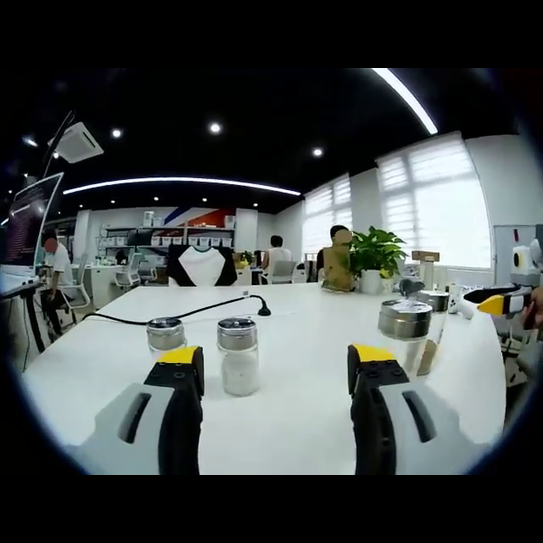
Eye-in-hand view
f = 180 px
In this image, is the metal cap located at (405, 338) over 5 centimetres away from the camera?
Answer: yes
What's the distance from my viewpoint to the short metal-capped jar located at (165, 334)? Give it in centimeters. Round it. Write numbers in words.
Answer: fourteen centimetres
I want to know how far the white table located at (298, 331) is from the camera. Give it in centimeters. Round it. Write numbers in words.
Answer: thirty-eight centimetres
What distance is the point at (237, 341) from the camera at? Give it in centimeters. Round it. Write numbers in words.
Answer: sixteen centimetres
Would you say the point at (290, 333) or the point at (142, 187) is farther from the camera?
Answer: the point at (142, 187)
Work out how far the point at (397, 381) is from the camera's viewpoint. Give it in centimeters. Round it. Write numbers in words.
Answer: six centimetres
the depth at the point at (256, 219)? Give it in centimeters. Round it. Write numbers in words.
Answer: five hundred thirty-seven centimetres
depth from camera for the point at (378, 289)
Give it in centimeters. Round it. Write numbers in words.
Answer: eighty centimetres
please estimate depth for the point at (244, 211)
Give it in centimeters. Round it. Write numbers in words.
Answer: five hundred nineteen centimetres
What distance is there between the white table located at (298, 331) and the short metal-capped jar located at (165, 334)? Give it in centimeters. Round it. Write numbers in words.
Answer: thirty centimetres
